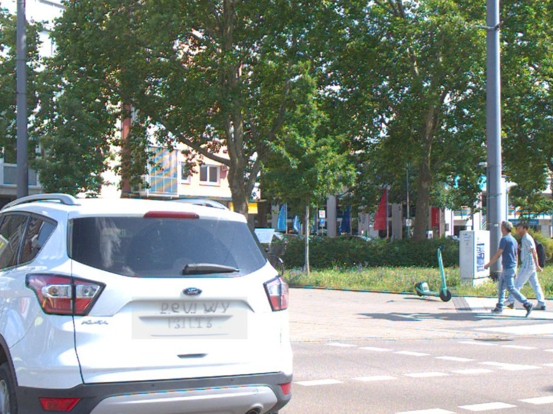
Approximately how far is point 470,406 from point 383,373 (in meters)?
2.07

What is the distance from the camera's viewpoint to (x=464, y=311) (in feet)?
57.3

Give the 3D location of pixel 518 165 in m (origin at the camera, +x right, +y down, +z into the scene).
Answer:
(12.76, -2.07, 47.98)

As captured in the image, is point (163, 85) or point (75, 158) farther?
point (163, 85)

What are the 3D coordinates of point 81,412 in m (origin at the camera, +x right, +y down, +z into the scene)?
(-1.04, 1.04, 4.81)

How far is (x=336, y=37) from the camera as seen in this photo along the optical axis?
110ft

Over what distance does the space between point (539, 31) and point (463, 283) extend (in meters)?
14.8

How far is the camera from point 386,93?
144 ft

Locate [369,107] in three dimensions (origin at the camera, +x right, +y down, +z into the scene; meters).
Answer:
(3.64, -3.75, 35.89)

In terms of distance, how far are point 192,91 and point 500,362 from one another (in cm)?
2485

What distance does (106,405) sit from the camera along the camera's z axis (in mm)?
4717

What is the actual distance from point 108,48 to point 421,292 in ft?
71.2

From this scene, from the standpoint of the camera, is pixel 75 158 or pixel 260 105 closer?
pixel 75 158

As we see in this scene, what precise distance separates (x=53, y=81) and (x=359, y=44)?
39.3ft

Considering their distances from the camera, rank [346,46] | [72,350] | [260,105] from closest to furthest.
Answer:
[72,350] < [346,46] < [260,105]

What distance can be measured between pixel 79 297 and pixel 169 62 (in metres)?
40.2

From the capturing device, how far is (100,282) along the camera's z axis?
15.8ft

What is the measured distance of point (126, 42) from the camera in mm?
38301

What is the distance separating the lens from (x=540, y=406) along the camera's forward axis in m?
7.81

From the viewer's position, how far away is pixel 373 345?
12581 mm

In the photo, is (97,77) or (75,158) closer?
(75,158)

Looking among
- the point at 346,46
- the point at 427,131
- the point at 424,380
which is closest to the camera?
the point at 424,380

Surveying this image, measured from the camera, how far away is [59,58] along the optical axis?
3842cm
